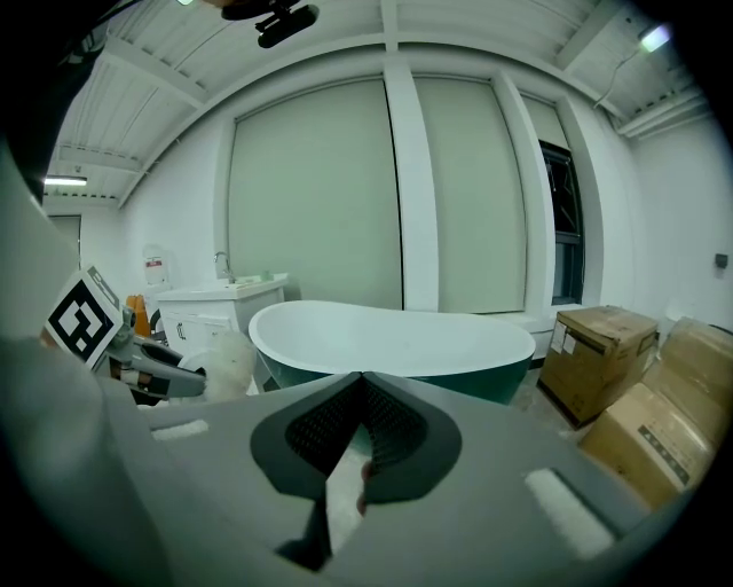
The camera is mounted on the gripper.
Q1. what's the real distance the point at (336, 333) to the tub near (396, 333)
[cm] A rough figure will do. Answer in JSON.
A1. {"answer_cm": 35}

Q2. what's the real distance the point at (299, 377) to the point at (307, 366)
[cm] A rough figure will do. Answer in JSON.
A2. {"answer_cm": 5}

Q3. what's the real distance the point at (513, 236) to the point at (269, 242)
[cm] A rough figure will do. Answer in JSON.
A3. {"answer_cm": 186}

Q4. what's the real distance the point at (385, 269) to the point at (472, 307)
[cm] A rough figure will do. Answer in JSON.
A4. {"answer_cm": 70}

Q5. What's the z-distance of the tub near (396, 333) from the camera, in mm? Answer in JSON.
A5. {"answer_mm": 984}

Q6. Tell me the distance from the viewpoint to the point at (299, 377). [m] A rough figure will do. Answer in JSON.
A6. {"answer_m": 0.42}

